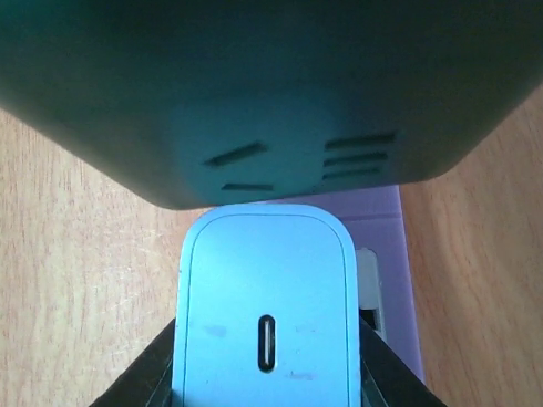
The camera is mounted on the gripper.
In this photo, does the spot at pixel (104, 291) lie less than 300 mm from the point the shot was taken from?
Yes.
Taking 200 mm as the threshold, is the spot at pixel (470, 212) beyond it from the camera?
No.
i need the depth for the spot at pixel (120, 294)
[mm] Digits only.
142
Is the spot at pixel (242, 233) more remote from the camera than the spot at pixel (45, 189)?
No.
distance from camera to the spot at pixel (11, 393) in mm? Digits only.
138
